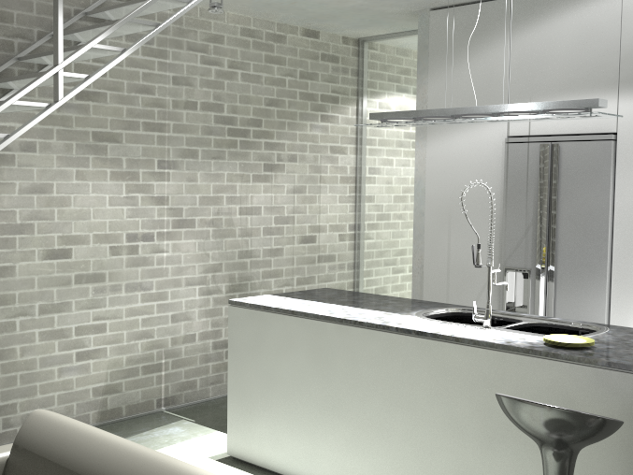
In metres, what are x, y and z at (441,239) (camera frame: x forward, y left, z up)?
(6.24, -0.93, -0.02)

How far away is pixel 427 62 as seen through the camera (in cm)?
626

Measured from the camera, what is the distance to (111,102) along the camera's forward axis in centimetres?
559

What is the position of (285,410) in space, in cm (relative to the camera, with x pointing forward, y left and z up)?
(472, 18, -99)

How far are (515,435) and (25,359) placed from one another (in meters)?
3.11

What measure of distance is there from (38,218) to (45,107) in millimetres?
1122

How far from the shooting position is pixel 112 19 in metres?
5.44

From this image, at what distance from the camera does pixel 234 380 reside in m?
5.01

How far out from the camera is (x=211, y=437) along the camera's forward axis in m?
5.48

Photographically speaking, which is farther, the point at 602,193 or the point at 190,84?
the point at 190,84

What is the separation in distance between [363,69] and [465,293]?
245cm

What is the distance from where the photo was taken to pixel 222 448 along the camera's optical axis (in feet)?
17.2

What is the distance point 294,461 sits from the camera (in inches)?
185

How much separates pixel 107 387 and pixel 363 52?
374 centimetres

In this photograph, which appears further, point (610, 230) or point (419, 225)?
point (419, 225)

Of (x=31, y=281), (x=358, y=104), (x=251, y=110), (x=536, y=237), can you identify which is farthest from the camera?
(x=358, y=104)

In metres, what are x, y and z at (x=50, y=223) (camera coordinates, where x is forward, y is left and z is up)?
(5.30, 1.73, 0.09)

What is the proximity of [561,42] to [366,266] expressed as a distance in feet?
9.07

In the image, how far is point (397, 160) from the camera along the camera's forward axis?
7.28 metres

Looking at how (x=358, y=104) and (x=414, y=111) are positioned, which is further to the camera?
(x=358, y=104)

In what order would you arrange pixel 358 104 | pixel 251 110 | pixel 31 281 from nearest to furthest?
pixel 31 281 < pixel 251 110 < pixel 358 104

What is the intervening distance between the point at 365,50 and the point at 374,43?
119mm

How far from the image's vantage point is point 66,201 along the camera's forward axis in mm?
5378
